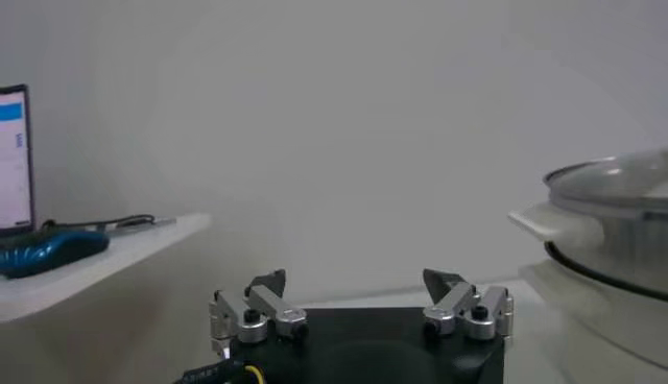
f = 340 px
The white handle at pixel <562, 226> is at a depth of 0.287 m.
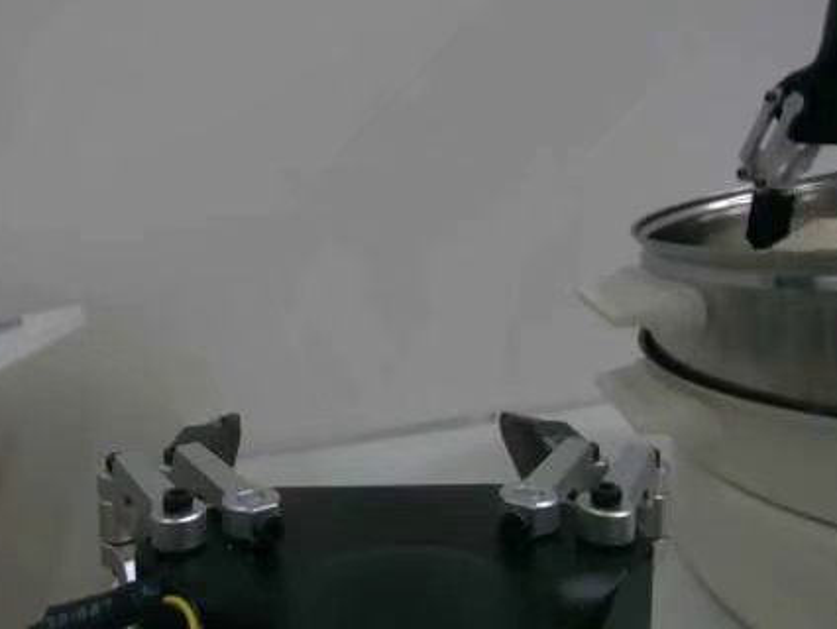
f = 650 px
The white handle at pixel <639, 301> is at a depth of 0.344 m.
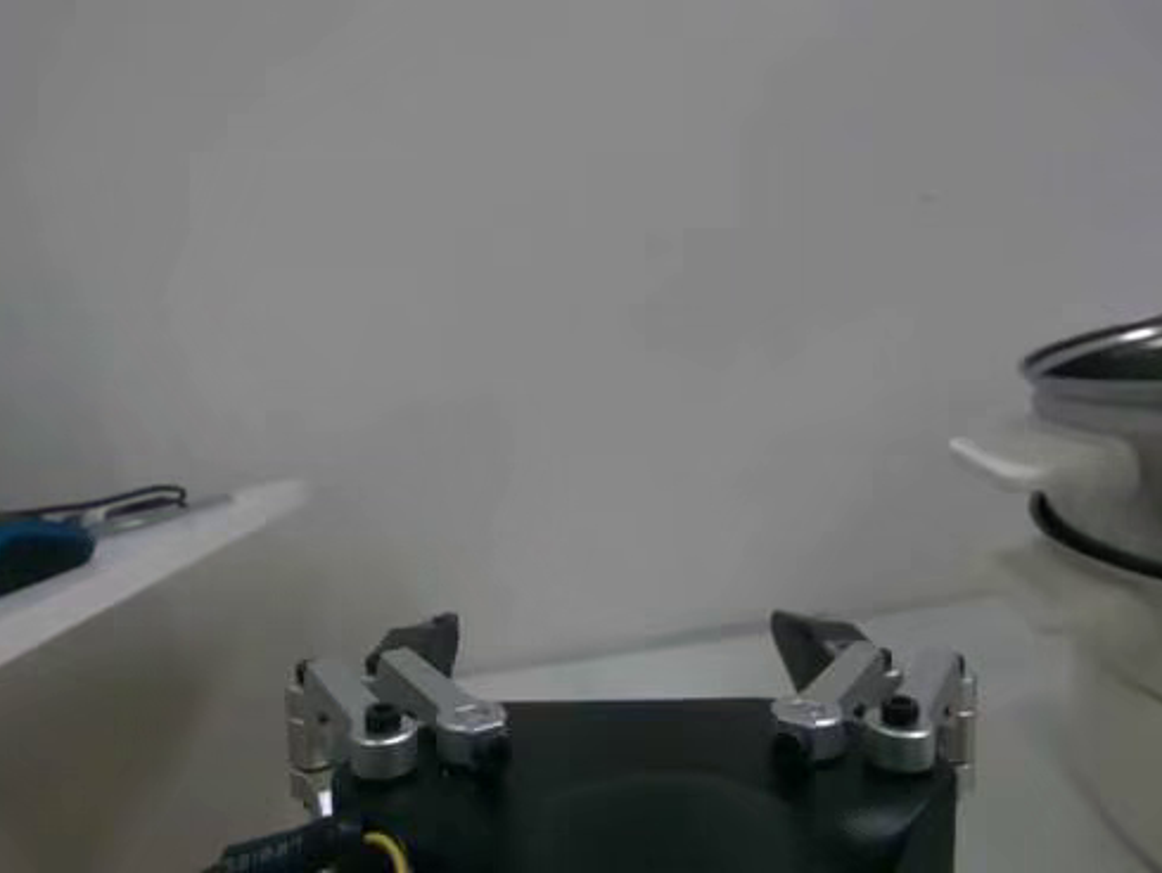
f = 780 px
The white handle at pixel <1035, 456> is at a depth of 0.311 m.
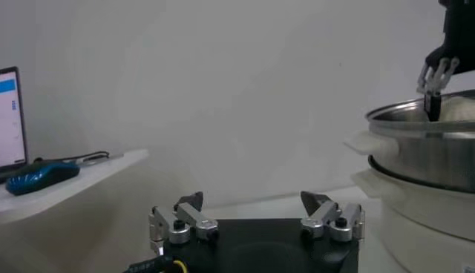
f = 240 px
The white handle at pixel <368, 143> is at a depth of 0.323 m.
